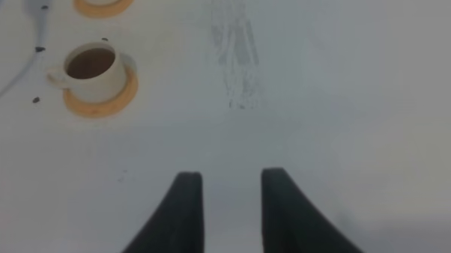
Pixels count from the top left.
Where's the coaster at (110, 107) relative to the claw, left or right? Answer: left
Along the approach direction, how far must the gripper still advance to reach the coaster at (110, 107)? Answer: roughly 0.28 m
